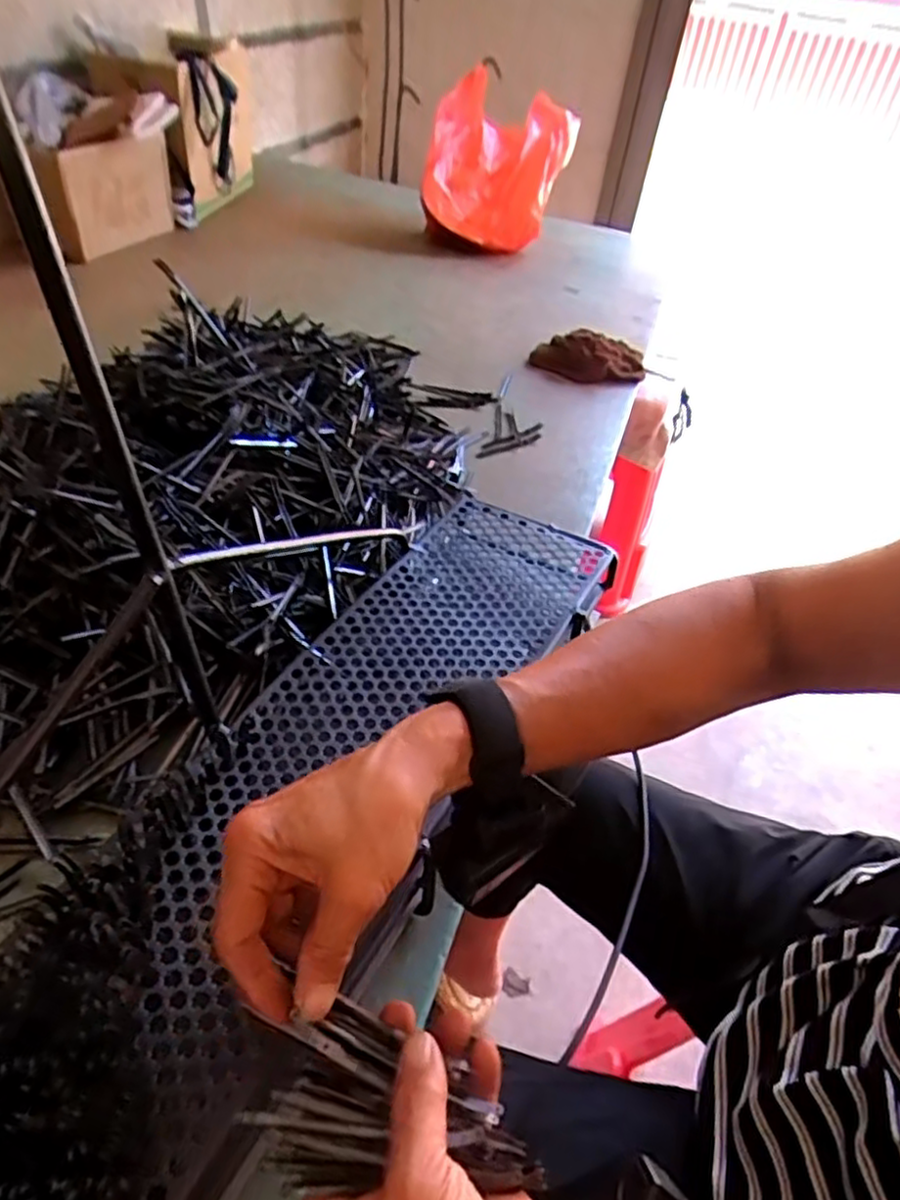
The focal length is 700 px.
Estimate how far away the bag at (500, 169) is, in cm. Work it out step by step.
Edges: (543, 91), (477, 247)
True size ≈ 28.3 cm
Size in pixels = sqrt((543 - 477)^2 + (247 - 91)^2) = 169 px
Distance from the camera = focal length * true size / size in pixels = 700 * 28.3 / 169 = 117.2 cm
